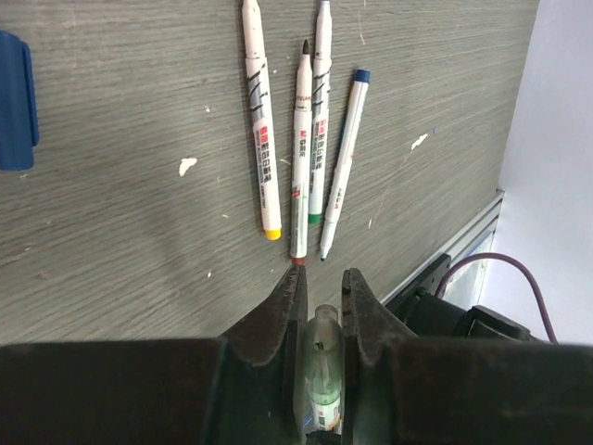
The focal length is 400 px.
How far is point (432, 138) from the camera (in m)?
0.376
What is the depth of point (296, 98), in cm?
21.9
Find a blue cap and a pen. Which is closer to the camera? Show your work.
Blue cap: pixel (1, 51), depth ≈ 11.3 cm
Pen: pixel (360, 83), depth ≈ 25.1 cm
Depths: 11.3 < 25.1
Closer: blue cap
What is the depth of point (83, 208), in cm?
15.4
